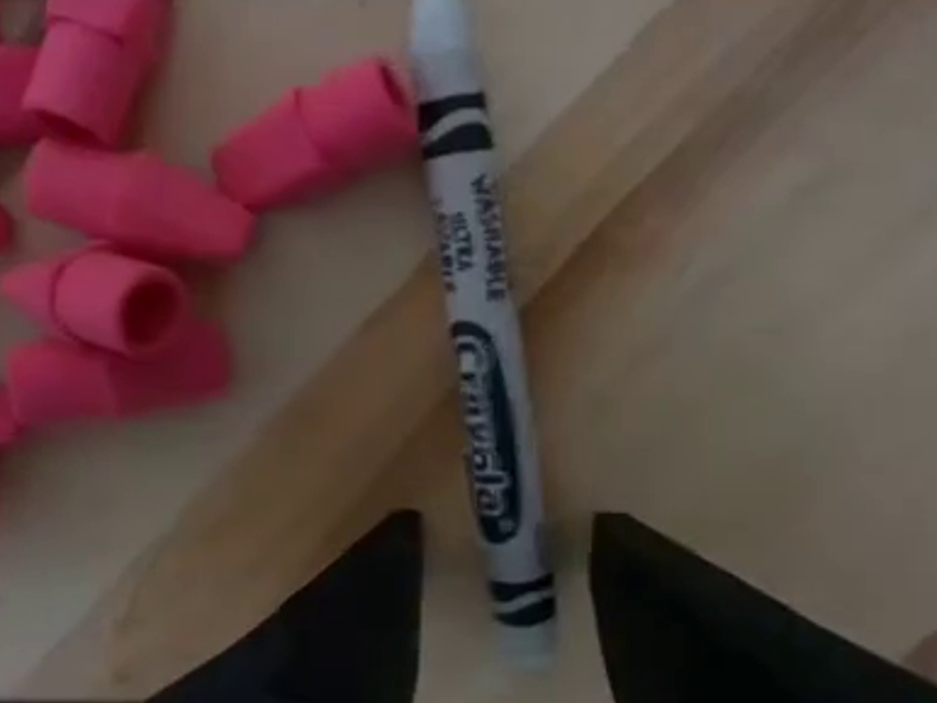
Input: Depth of the grey-white crayon from the viewer?
Output: approximately 97 millimeters
Input: Lining up with the grey-white crayon — what's the left/right and up/down move for the gripper?
Output: 5 millimeters to the left and 31 millimeters up
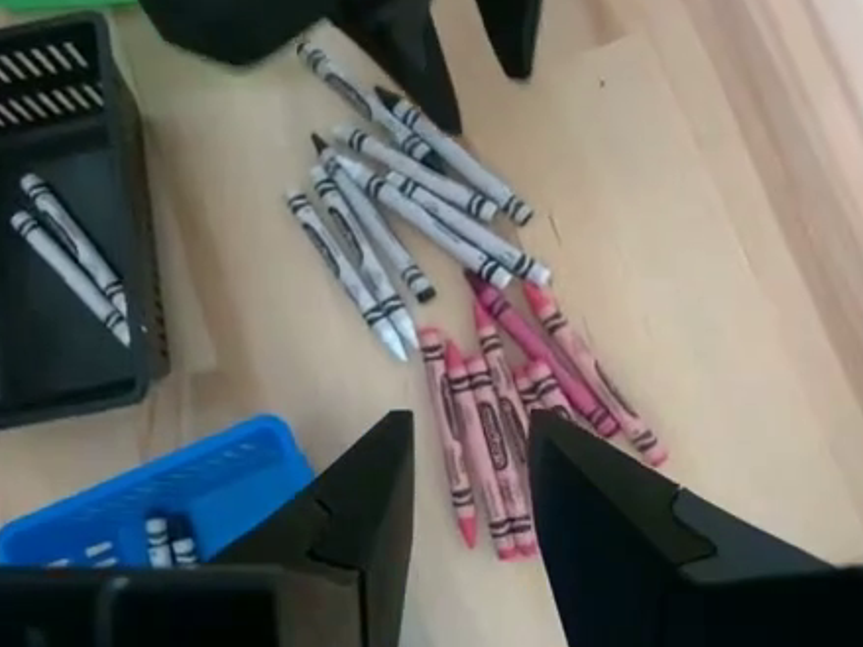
Input: Depth of the crayons at (396, 250) from the viewer?
Output: approximately 275 millimeters
